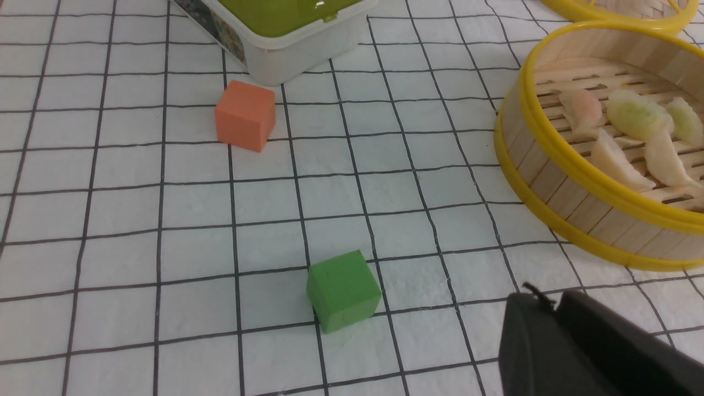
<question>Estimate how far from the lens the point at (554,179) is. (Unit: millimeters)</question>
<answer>367 millimeters</answer>
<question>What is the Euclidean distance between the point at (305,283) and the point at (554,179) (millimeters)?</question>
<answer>196 millimeters</answer>
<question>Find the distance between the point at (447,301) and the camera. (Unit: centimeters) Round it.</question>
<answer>35 centimeters</answer>
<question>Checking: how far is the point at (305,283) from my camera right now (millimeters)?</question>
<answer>338 millimeters</answer>
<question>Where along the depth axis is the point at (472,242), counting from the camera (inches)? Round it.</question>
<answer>15 inches</answer>
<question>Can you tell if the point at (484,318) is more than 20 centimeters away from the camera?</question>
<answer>yes</answer>
